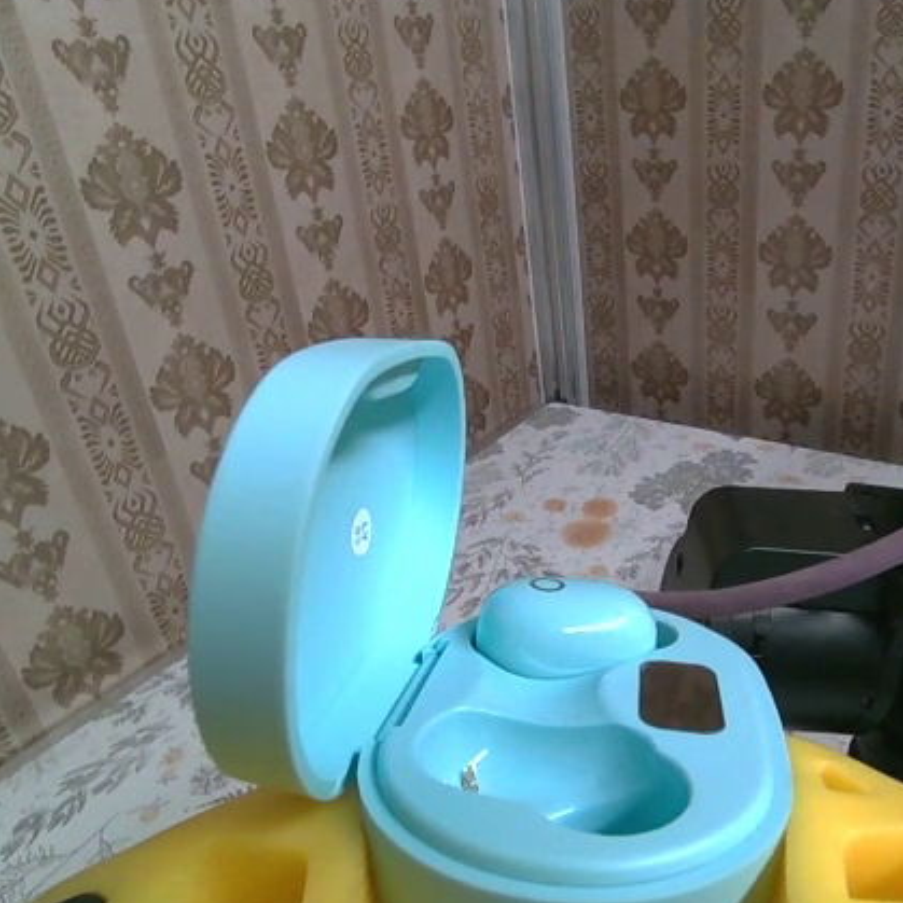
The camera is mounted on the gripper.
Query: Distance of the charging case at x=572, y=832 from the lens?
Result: Roughly 6.3 cm.
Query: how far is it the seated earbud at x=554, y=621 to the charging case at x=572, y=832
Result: roughly 3.1 cm
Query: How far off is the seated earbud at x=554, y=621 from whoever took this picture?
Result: Roughly 9.2 cm.
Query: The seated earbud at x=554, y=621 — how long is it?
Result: Somewhere around 2.1 cm.
